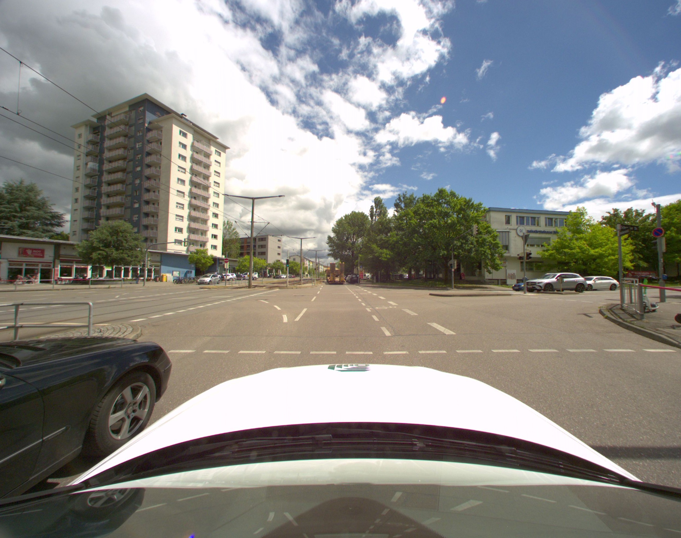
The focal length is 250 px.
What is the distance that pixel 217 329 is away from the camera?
22.4 feet

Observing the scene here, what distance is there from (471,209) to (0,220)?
79998 mm

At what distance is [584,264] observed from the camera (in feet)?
102

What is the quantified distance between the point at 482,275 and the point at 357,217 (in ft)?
153

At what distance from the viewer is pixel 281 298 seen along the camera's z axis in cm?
1638

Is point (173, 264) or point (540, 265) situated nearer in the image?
point (540, 265)

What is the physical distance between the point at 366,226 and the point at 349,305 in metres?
67.8

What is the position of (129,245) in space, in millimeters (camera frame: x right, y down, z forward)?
(-31191, -3143, 36885)

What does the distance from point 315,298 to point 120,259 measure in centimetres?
3656

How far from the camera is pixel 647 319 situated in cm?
673

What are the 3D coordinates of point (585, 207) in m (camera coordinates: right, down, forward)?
(31.78, -7.83, 33.74)

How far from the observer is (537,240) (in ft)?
119

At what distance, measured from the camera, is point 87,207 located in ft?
206

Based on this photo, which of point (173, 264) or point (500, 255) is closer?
point (500, 255)

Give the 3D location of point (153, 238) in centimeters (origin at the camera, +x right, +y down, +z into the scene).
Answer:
(-4278, -626, 5682)

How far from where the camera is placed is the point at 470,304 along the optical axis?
38.3ft

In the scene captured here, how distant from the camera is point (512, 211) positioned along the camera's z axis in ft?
117

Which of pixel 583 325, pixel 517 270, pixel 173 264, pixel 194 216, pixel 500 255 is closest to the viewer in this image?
pixel 583 325

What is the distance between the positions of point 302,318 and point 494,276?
3576cm

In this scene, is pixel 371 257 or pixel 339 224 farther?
pixel 339 224

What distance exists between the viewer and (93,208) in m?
63.5

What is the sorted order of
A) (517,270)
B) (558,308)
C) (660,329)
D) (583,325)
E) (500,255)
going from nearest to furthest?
(660,329) → (583,325) → (558,308) → (500,255) → (517,270)

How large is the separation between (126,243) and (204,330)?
41.8 metres
